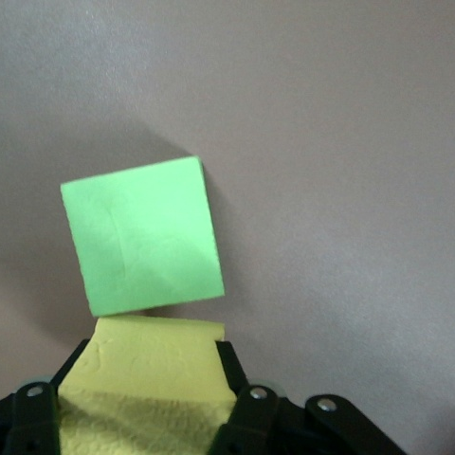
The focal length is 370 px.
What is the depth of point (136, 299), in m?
0.158
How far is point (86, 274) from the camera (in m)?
0.158
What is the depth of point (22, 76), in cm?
20.3
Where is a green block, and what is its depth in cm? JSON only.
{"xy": [139, 220], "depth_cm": 15.3}
